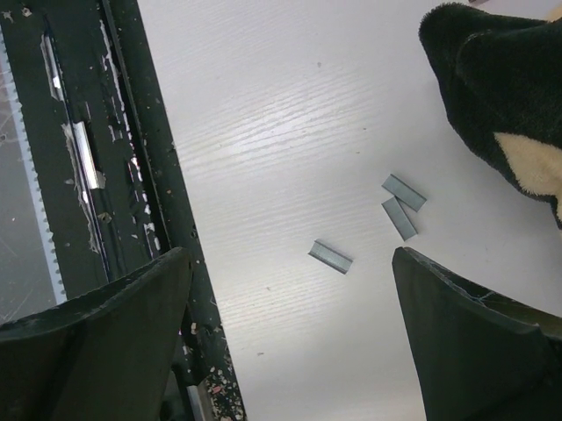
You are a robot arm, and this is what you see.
[request] distance camera the spot at pixel [280, 331]
[mm] Digits only.
[reply] 336
[request] distance camera the spot at pixel [138, 362]
[mm] Digits only.
[reply] 99
[request] distance camera the spot at pixel [232, 88]
[mm] Digits only.
[reply] 350
[request] distance camera the spot at pixel [9, 144]
[mm] Digits only.
[reply] 405
[request] distance camera the spot at pixel [87, 271]
[mm] Digits only.
[reply] 381
[request] distance camera the spot at pixel [340, 179]
[mm] Digits only.
[reply] 324
[request] Range to the spot at pixel [464, 253]? [mm] Digits only.
[reply] 299
[request] In three-dimensional space, how far apart are the spot at pixel [87, 271] and the spot at pixel [340, 179]? [mm] Digits only.
[reply] 264
